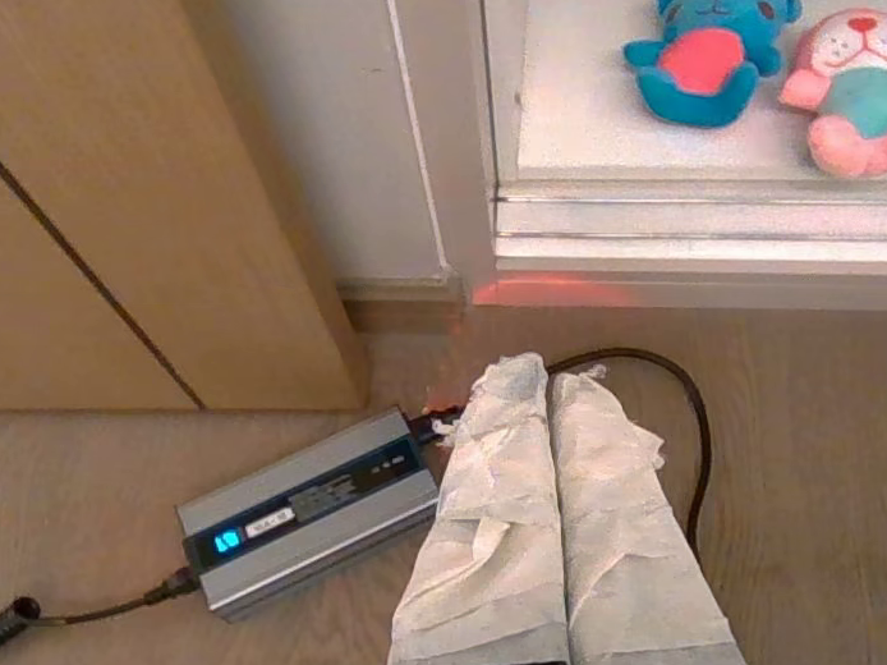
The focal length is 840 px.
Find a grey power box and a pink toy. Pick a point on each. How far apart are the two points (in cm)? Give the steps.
Grey power box: pixel (348, 492), depth: about 72.3 cm
Pink toy: pixel (864, 67), depth: about 74.4 cm
Offset in the image plane: about 59.8 cm
Depth offset = 74.4 - 72.3 = 2.1 cm
Straight-line distance = sqrt(offset in the image plane^2 + depth offset^2) = sqrt(59.8^2 + 2.1^2) = 59.8 cm
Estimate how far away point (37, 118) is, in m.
0.467
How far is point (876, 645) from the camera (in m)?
0.681
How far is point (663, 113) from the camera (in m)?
0.799
